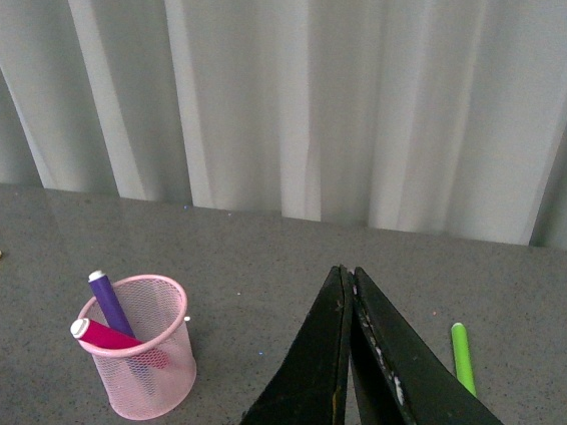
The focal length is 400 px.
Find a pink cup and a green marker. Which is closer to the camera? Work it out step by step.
Pink cup: at (142, 392), depth ~ 33.9 cm
Green marker: at (459, 334), depth ~ 42.8 cm
Comparison: 33.9 < 42.8
Closer: pink cup
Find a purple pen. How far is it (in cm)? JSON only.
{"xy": [98, 280], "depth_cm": 34.4}
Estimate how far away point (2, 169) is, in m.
0.76
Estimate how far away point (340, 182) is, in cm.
65.0
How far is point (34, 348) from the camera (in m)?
0.43
